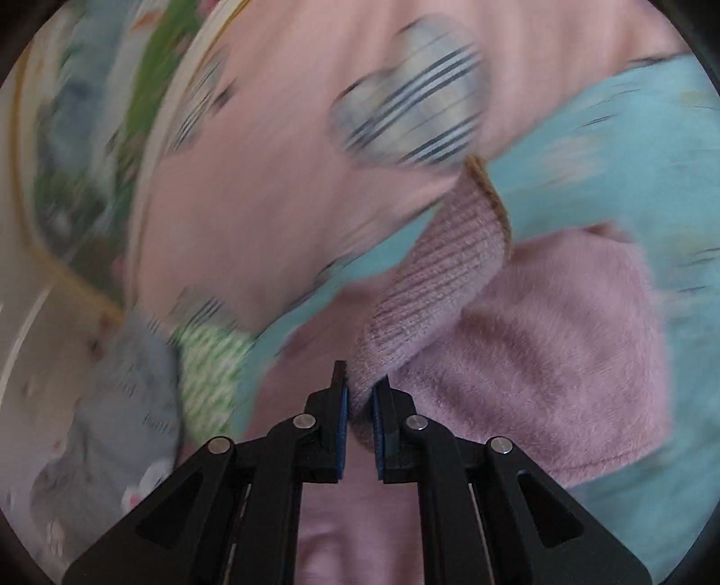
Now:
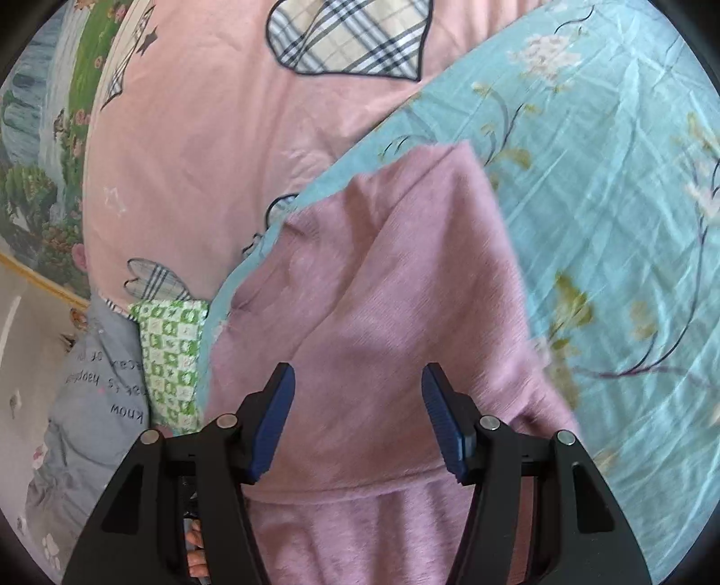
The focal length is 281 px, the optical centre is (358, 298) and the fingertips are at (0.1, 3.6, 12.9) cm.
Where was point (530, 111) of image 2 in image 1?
[544, 223]
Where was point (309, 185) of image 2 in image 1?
[361, 257]
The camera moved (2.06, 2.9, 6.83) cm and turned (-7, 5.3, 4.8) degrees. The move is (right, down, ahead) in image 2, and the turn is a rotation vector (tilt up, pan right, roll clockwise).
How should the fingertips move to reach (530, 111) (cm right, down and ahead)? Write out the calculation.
Same point in image 1: (544, 223)
Lens distortion: too large to triangulate
Depth ≈ 13.3 cm
Right of the camera ≈ 11.9 cm
Down from the camera ≈ -12.9 cm
From the fingertips = (right, down, depth) − fingertips = (11.9, -12.9, 13.3) − (0.1, 3.6, 12.9) = (11.8, -16.5, 0.4) cm
Between the fingers? no
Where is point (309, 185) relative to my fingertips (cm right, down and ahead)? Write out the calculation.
Same point in image 1: (361, 257)
Lens distortion: too large to triangulate
Depth ≈ 31.5 cm
Right of the camera ≈ -5.9 cm
Down from the camera ≈ -13.6 cm
From the fingertips = (right, down, depth) − fingertips = (-5.9, -13.6, 31.5) − (0.1, 3.6, 12.9) = (-6.0, -17.2, 18.6) cm
Between the fingers? no
